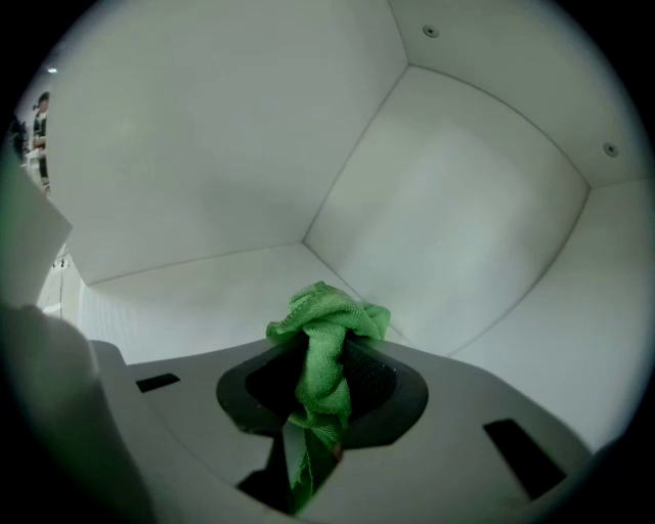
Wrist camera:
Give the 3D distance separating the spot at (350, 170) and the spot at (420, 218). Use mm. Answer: It comes to 96 millimetres.
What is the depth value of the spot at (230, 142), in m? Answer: 0.077 metres, roughly.
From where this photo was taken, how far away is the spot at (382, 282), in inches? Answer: Depth: 6.9 inches.
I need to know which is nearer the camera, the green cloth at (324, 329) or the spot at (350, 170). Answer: The green cloth at (324, 329) is nearer the lens.
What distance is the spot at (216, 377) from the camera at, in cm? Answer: About 4.2 centimetres.
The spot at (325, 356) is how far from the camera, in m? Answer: Approximately 0.090 metres.
